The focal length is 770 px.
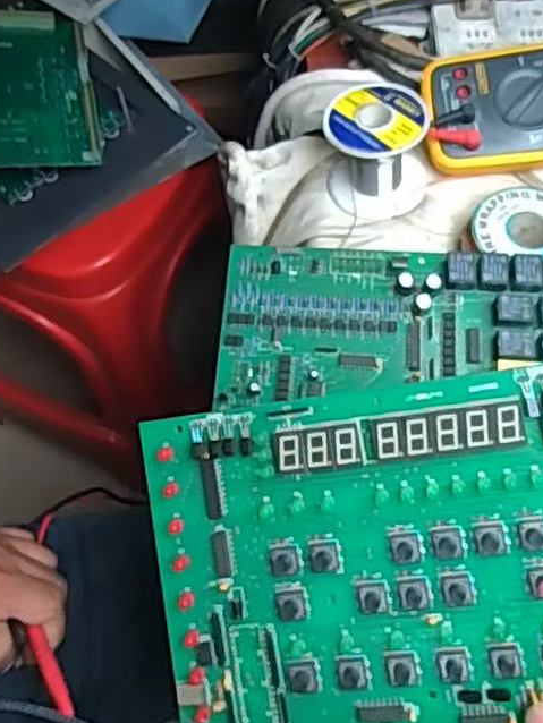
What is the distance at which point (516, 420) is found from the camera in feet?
1.106

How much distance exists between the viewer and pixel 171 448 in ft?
1.235

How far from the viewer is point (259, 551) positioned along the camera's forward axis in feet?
1.229

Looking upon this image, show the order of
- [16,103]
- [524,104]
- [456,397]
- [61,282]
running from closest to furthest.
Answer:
[456,397] → [524,104] → [16,103] → [61,282]

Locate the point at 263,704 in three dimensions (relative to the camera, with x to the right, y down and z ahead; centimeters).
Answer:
(-0.4, 14.7, 38.1)

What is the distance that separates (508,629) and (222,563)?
125 mm

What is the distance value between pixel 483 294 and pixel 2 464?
89.8 cm

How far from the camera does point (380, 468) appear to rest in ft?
1.177

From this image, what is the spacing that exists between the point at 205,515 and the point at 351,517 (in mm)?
68

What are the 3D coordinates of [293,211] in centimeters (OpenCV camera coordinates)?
(1.5, -10.7, 53.2)

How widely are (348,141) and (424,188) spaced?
0.249 ft

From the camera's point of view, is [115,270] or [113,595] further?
[115,270]

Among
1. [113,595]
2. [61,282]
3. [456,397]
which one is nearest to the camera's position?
[456,397]

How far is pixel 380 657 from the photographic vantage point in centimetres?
36.6

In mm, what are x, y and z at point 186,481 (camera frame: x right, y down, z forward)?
(-40, 52, 377)

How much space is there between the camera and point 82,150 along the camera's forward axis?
67.5cm

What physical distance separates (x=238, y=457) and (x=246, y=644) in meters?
0.082

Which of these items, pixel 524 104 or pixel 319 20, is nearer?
pixel 524 104

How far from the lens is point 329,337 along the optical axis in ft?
1.461

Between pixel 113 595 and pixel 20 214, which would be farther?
pixel 20 214

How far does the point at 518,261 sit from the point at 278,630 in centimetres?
22.4

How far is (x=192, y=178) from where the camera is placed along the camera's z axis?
79.0 centimetres

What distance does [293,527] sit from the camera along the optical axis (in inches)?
14.53
